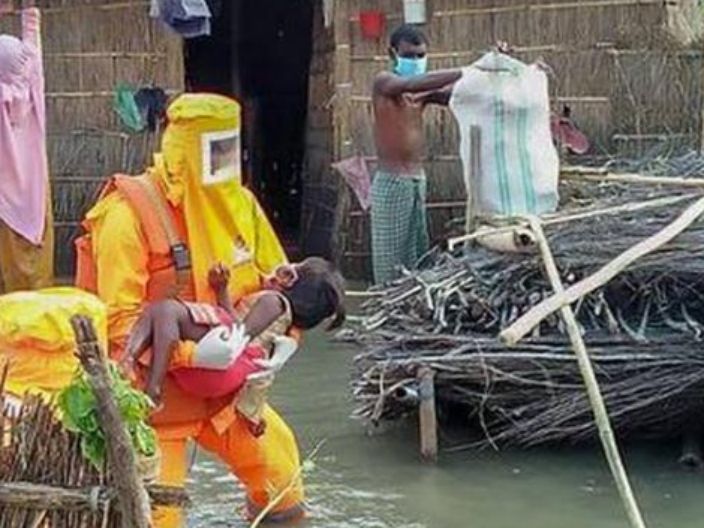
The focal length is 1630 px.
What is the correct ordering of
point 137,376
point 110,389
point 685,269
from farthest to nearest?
1. point 685,269
2. point 137,376
3. point 110,389

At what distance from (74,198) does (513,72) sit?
4842 millimetres

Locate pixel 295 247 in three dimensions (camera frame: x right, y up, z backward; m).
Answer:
(-0.43, 0.13, -12.58)

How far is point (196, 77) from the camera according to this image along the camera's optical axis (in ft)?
46.3

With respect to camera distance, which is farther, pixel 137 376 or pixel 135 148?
pixel 135 148

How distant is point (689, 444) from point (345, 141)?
4451 millimetres

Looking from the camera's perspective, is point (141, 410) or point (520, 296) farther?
point (520, 296)

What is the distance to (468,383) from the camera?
23.1ft

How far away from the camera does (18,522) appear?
3.11m

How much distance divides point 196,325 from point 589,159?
5.80 metres

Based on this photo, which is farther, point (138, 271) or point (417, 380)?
point (417, 380)

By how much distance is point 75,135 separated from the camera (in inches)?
447

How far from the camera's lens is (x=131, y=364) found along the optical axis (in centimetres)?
492

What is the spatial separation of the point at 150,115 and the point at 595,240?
4.83 m

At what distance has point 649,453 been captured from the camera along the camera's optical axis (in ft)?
23.1

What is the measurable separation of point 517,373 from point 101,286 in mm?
2270

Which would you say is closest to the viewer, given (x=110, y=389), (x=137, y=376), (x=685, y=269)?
(x=110, y=389)

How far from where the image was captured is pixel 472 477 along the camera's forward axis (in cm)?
683

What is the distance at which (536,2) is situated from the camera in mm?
10613

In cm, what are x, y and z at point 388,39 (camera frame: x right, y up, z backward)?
(24, 147, -1067)

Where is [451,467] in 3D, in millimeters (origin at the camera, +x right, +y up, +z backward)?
(422, -865, -6976)

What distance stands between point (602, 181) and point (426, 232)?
124 centimetres

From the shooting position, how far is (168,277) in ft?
17.3
